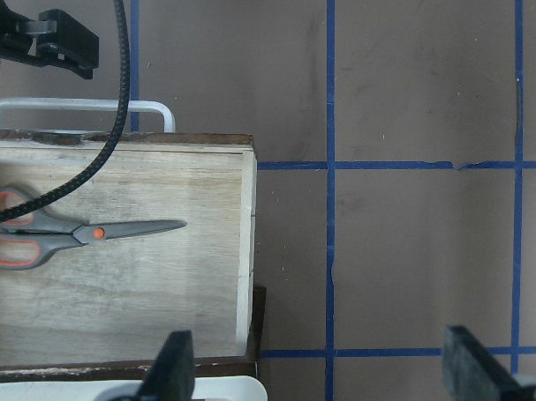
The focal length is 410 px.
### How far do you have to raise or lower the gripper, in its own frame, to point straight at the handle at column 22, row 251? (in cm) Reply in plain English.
Move 2.4cm down.

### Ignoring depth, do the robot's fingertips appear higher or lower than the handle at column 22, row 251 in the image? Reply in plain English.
In the image, the robot's fingertips appear lower than the handle at column 22, row 251.

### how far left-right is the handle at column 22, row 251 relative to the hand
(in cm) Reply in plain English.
Maybe 26.3cm left.

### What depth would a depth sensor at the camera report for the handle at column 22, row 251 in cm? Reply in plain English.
That's 38.8cm.

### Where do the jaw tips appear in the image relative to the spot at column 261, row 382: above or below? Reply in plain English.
The jaw tips appear above the spot at column 261, row 382 in the image.

